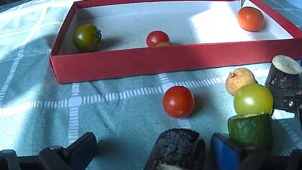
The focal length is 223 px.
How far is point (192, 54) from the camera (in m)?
0.219
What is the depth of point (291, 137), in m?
0.160
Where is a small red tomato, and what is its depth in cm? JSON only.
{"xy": [157, 38], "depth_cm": 24.8}
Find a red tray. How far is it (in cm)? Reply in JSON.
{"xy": [177, 65], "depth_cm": 22.7}
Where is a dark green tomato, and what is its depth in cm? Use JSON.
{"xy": [85, 37], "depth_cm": 24.9}
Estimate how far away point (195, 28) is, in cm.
31.9
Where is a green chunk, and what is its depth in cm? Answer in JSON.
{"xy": [250, 130], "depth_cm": 13.6}
